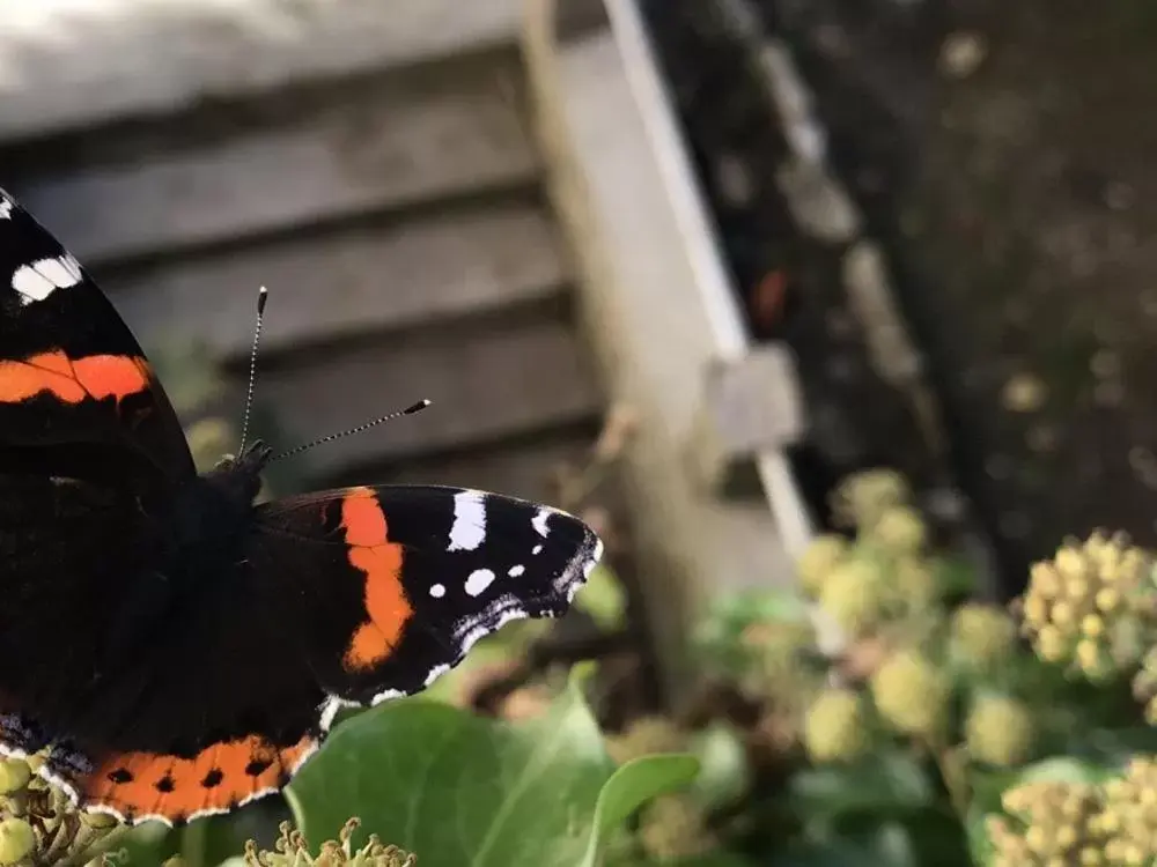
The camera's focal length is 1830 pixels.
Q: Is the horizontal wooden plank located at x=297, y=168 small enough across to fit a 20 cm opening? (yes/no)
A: yes
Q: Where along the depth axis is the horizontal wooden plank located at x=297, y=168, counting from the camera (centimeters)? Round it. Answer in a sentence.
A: The estimated depth of the horizontal wooden plank located at x=297, y=168 from the camera is 182 cm.
